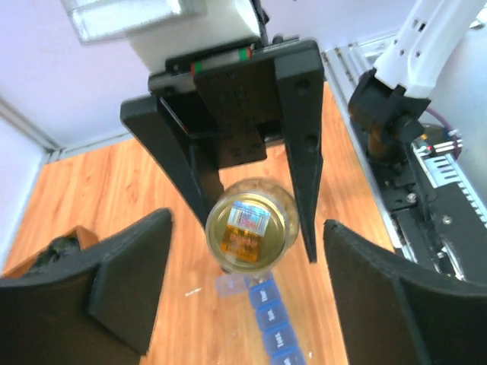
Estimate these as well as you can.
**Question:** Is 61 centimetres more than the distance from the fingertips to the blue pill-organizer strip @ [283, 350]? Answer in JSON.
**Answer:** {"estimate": true}

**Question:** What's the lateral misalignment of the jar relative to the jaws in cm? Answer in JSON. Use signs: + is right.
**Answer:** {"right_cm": 0.3}

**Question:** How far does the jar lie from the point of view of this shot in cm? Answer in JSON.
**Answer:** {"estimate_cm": 13.7}

